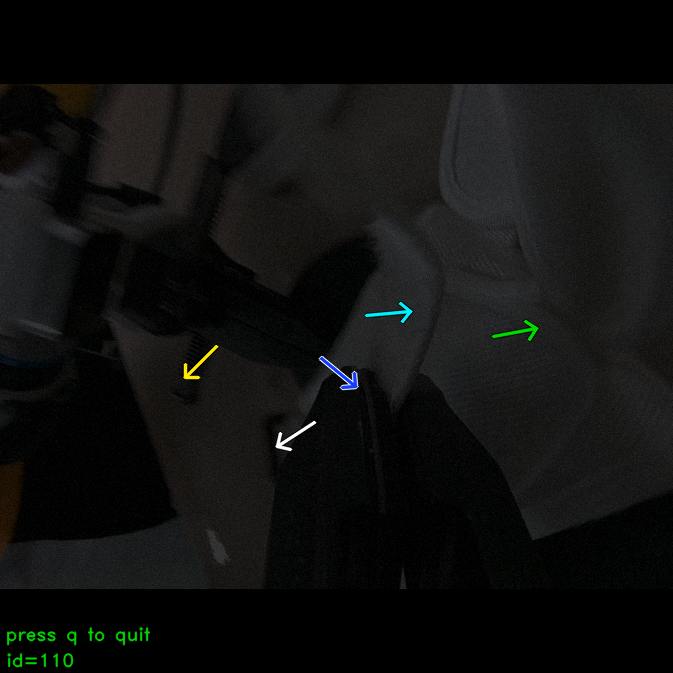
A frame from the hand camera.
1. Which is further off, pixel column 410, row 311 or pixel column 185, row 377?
Pixel column 185, row 377
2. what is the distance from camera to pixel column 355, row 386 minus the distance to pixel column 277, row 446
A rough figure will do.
-6 in
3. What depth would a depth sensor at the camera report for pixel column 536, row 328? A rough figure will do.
4 in
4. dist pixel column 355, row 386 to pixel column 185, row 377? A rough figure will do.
6 in
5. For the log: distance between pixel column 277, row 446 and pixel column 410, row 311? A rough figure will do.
7 in
